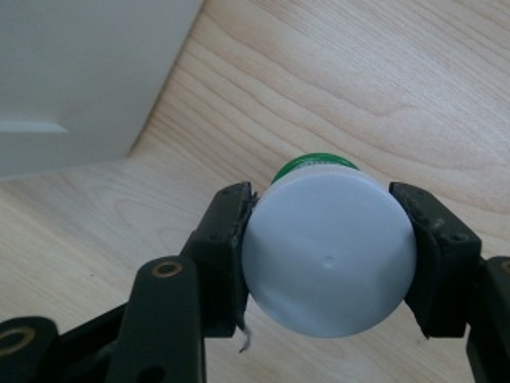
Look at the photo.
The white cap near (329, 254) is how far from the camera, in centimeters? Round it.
8 centimeters.
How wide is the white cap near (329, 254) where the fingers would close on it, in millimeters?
41 millimeters.
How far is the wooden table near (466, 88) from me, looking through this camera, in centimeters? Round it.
17 centimeters.
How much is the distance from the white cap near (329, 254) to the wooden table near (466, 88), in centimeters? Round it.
13 centimeters.
